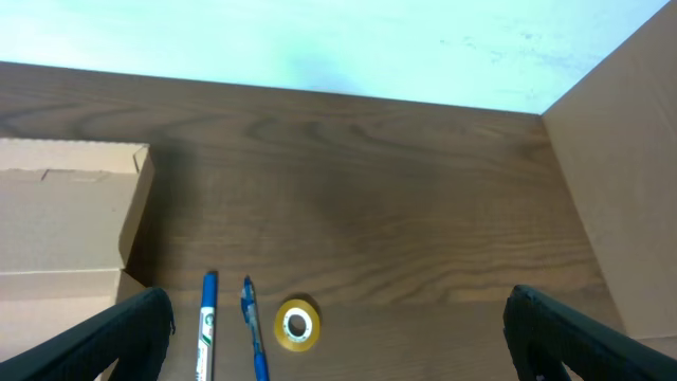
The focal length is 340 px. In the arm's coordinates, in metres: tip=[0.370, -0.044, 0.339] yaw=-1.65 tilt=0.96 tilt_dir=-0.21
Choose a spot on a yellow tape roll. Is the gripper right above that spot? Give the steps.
Yellow tape roll: at (297, 339)
Spot straight below the gripper: (280, 366)
Gap right in the picture ≈ 0.018 m
Gap up in the picture ≈ 0.028 m
Picture right, in the arm's axes = (cos(yaw), sin(yaw)) = (cos(-1.65), sin(-1.65)) = (-0.079, -0.997)
Picture up, in the arm's axes = (-sin(yaw), cos(yaw)) = (0.997, -0.079)
Move = gap right × picture right + gap up × picture up = 0.018 × (-0.079, -0.997) + 0.028 × (0.997, -0.079) = (0.026, -0.020) m
Goal = tip + move = (0.370, -0.044) + (0.026, -0.020) = (0.396, -0.064) m
Distance to move = √(0.026² + (-0.020)²) = 0.033 m
Lined up (within 0.02 m)? 0.033 ≥ 0.02, so no
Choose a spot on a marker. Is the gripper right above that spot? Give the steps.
Marker: at (207, 310)
Spot straight below the gripper: (280, 366)
Gap right in the picture ≈ -0.088 m
Gap up in the picture ≈ 0.055 m
Picture right, in the arm's axes = (cos(yaw), sin(yaw)) = (cos(-1.65), sin(-1.65)) = (-0.079, -0.997)
Picture up, in the arm's axes = (-sin(yaw), cos(yaw)) = (0.997, -0.079)
Move = gap right × picture right + gap up × picture up = -0.088 × (-0.079, -0.997) + 0.055 × (0.997, -0.079) = (0.062, 0.083) m
Goal = tip + move = (0.370, -0.044) + (0.062, 0.083) = (0.432, 0.039) m
Distance to move = √(0.062² + 0.083²) = 0.104 m
Lined up (within 0.02 m)? 0.104 ≥ 0.02, so no
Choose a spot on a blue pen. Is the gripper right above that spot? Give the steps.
Blue pen: at (248, 301)
Spot straight below the gripper: (280, 366)
Gap right in the picture ≈ -0.045 m
Gap up in the picture ≈ 0.070 m
Picture right, in the arm's axes = (cos(yaw), sin(yaw)) = (cos(-1.65), sin(-1.65)) = (-0.079, -0.997)
Picture up, in the arm's axes = (-sin(yaw), cos(yaw)) = (0.997, -0.079)
Move = gap right × picture right + gap up × picture up = -0.045 × (-0.079, -0.997) + 0.070 × (0.997, -0.079) = (0.073, 0.039) m
Goal = tip + move = (0.370, -0.044) + (0.073, 0.039) = (0.443, -0.005) m
Distance to move = √(0.073² + 0.039²) = 0.083 m
Lined up (within 0.02 m)? 0.083 ≥ 0.02, so no
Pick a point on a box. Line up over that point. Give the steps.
Box: at (74, 183)
Spot straight below the gripper: (280, 366)
Gap right in the picture ≈ -0.244 m
Gap up in the picture ≈ 0.172 m
Picture right, in the arm's axes = (cos(yaw), sin(yaw)) = (cos(-1.65), sin(-1.65)) = (-0.079, -0.997)
Picture up, in the arm's axes = (-sin(yaw), cos(yaw)) = (0.997, -0.079)
Move = gap right × picture right + gap up × picture up = -0.244 × (-0.079, -0.997) + 0.172 × (0.997, -0.079) = (0.191, 0.230) m
Goal = tip + move = (0.370, -0.044) + (0.191, 0.230) = (0.561, 0.186) m
Distance to move = √(0.191² + 0.230²) = 0.299 m
Lined up to begin with (within 0.02 m)? 0.299 ≥ 0.02, so no
